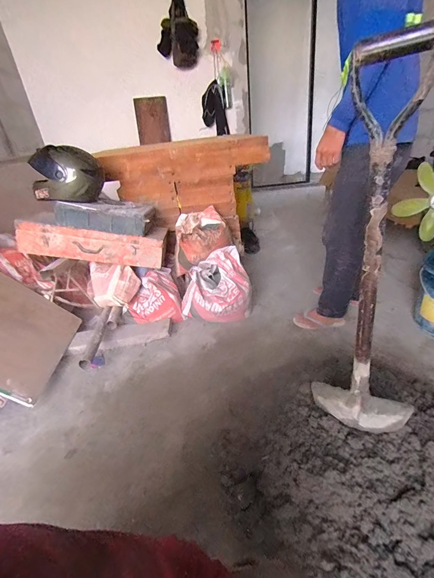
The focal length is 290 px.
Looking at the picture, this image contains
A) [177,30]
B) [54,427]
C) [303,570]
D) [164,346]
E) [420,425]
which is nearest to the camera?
[303,570]

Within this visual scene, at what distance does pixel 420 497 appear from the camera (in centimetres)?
68.7

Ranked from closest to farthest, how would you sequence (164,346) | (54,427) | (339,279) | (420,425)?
(420,425), (54,427), (339,279), (164,346)

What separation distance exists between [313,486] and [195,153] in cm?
153.9

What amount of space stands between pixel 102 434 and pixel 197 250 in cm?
89.2

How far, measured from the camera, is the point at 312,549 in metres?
0.666

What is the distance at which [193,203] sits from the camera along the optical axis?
65.91 inches

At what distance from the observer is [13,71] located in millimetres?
1985

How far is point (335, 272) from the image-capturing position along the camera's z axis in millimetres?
1225

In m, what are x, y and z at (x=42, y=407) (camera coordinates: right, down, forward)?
(-0.665, 0.453, 1.092)

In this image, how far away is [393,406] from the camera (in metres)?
0.678

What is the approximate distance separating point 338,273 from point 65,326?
4.225 feet

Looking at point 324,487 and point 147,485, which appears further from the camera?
point 147,485

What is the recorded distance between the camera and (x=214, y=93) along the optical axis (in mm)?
2412

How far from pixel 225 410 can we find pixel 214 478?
220 mm

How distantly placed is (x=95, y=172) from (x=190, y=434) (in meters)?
1.156

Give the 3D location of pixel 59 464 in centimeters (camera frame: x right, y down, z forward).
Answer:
(-51.2, 56.9, 93.3)

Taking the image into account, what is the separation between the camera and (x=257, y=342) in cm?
129.9

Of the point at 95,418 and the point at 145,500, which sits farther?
the point at 95,418

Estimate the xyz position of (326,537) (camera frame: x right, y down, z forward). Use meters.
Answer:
(0.256, 0.583, 0.672)

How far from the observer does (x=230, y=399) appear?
1.057m

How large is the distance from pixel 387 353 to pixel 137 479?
1.076 m

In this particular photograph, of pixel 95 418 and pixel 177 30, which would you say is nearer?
pixel 95 418
